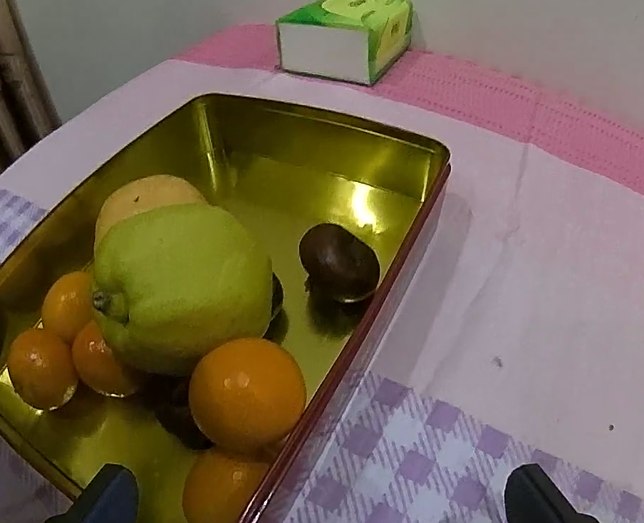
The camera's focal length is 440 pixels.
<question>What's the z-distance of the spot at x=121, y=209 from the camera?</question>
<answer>about 20.1cm</answer>
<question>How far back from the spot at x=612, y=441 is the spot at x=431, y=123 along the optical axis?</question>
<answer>about 17.9cm</answer>
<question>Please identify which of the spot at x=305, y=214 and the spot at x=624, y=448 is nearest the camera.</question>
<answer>the spot at x=624, y=448</answer>
